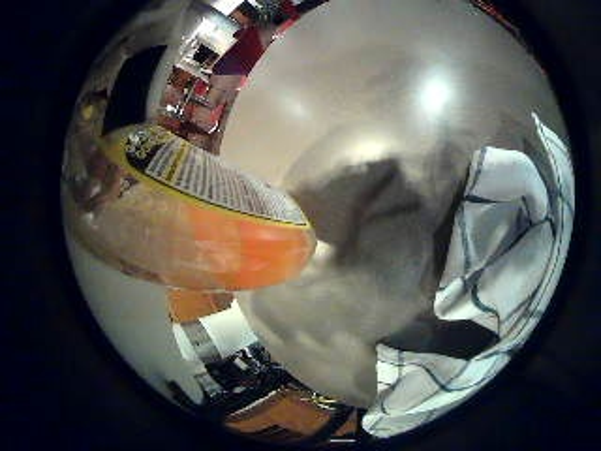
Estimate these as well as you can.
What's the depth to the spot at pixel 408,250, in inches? ~3.1 inches.
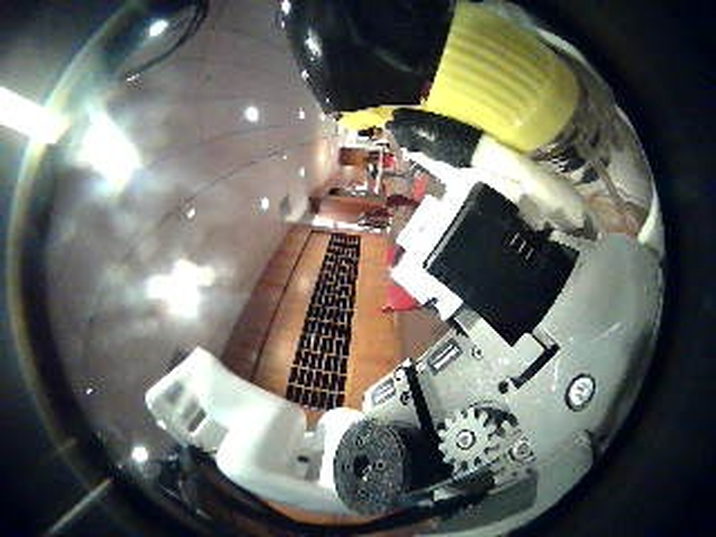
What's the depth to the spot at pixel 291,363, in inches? ~93.1 inches.
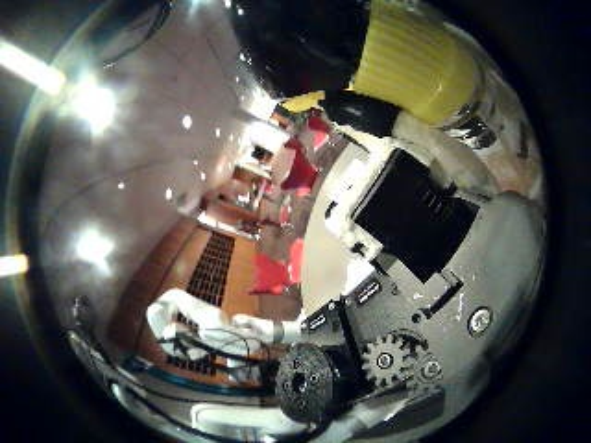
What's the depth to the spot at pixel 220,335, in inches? ~12.0 inches.
